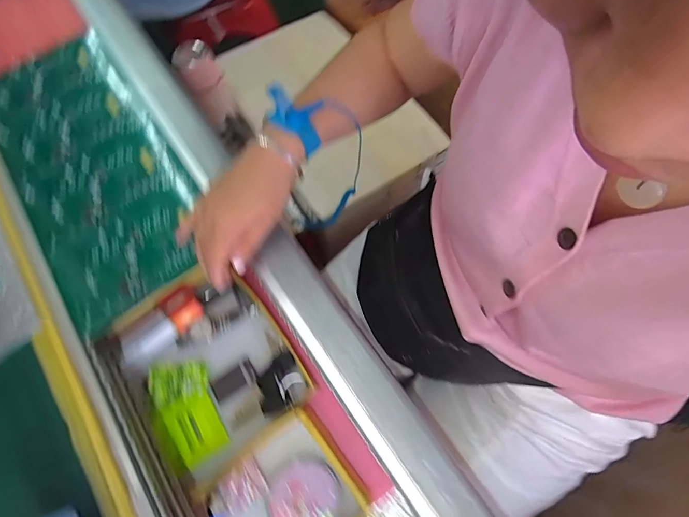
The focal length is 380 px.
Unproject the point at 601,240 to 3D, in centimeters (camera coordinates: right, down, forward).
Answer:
(16.3, -1.2, 23.4)

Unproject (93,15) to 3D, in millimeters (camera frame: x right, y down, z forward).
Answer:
(-328, -319, 510)

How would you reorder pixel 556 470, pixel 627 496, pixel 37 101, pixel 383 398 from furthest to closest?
pixel 627 496
pixel 37 101
pixel 556 470
pixel 383 398

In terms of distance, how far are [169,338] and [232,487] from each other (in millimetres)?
168

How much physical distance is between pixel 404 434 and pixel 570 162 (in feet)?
0.797

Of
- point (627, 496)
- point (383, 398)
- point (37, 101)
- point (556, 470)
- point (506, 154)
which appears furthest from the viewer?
point (627, 496)

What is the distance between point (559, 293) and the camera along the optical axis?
0.872ft

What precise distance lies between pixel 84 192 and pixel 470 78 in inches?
16.49

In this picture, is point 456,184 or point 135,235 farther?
point 135,235

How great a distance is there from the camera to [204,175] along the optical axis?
44.8cm

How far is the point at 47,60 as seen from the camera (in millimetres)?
520

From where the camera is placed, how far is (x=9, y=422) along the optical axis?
0.378 m

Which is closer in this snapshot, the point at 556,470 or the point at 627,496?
the point at 556,470

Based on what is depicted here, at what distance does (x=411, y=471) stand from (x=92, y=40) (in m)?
0.623

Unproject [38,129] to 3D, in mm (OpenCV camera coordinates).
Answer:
(-370, -158, 479)

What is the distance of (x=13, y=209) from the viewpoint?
16.47 inches

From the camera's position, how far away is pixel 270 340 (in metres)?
0.448

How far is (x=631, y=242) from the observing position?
221mm

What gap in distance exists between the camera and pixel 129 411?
376 mm

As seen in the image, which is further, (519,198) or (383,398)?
(383,398)

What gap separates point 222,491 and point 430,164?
573mm

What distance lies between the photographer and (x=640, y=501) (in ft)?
2.198

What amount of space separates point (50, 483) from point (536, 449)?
497mm
